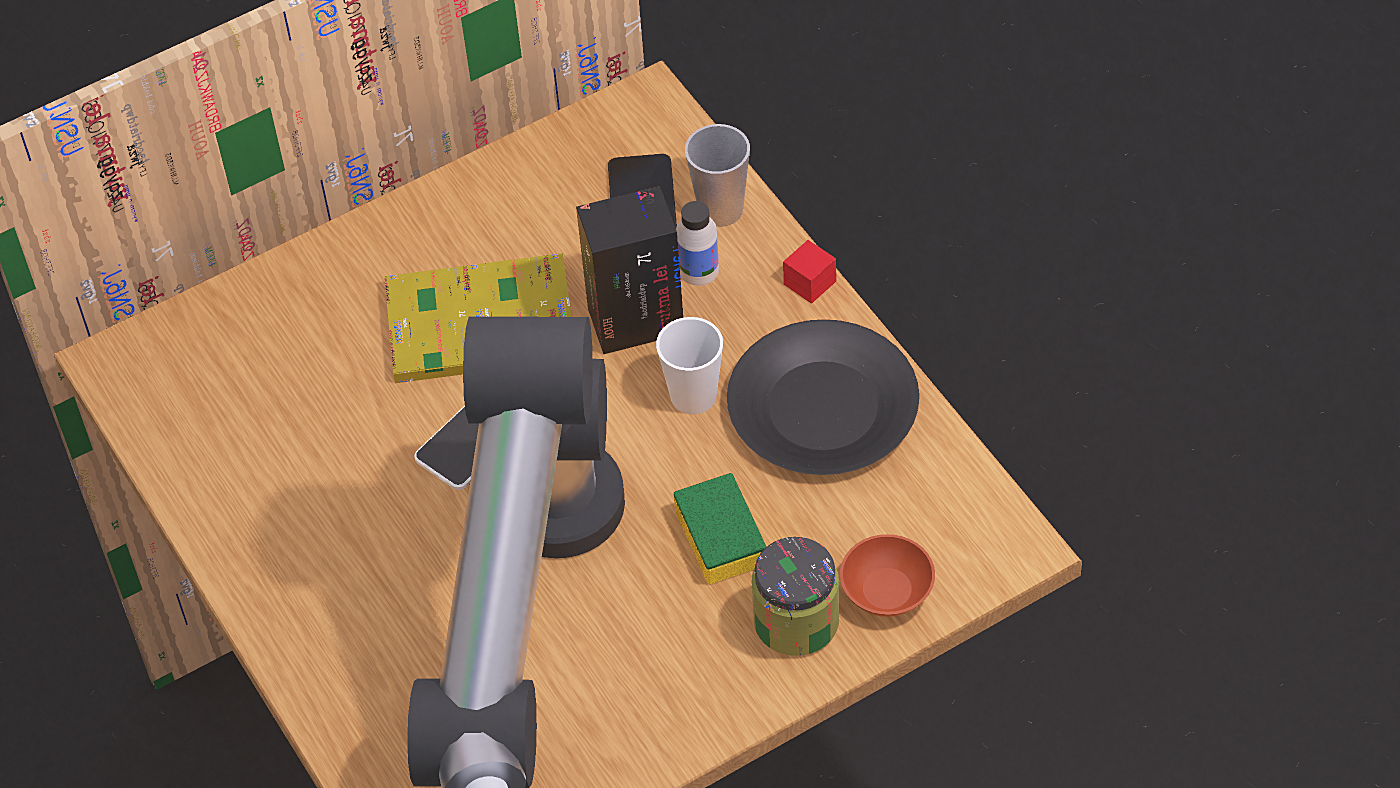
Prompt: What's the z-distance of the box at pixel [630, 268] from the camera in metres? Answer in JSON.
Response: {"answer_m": 3.14}

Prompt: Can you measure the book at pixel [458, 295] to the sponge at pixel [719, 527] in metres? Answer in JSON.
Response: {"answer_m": 0.43}

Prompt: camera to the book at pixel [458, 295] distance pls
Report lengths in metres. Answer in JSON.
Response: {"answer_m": 3.27}

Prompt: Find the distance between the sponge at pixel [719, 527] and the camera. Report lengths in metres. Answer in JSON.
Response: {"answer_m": 3.06}

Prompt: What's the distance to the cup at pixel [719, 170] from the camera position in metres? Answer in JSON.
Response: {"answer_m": 3.33}

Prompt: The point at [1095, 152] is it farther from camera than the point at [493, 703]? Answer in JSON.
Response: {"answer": true}

